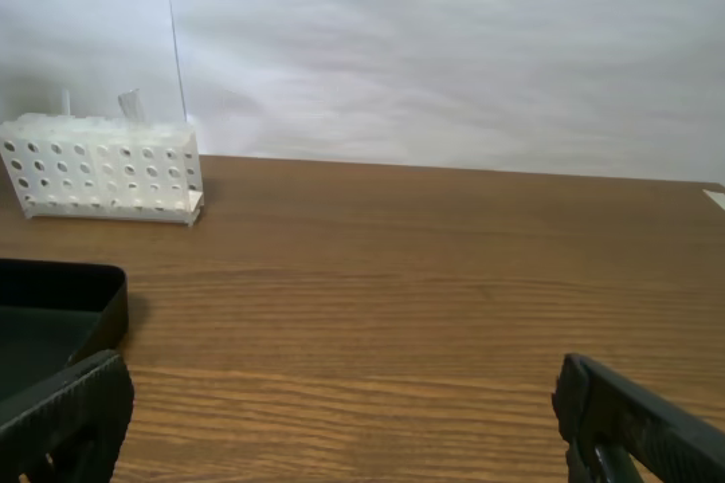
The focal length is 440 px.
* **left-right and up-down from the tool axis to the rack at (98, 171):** left by 25 centimeters / down by 7 centimeters
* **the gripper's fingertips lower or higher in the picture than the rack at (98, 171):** lower
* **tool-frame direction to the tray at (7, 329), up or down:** down
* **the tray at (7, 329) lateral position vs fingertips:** left by 25 centimeters
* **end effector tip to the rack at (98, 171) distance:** 43 centimeters
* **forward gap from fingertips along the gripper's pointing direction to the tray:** 18 centimeters
